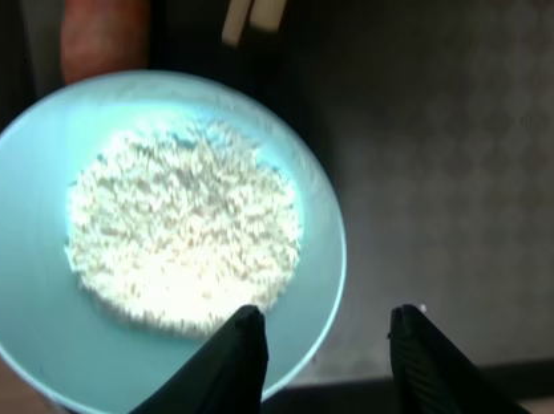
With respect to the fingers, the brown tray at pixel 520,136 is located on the right.
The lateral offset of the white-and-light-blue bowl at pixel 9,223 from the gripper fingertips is 10.4 cm to the left.
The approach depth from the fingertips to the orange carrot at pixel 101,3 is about 7.9 cm.
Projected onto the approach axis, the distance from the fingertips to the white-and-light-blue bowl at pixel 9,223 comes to 5.1 cm.
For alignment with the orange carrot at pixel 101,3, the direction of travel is left.
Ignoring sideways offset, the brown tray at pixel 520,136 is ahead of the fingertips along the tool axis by 10.9 cm.
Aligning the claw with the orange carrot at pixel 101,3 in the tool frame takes 7.2 cm to the left and 6.1 cm up.
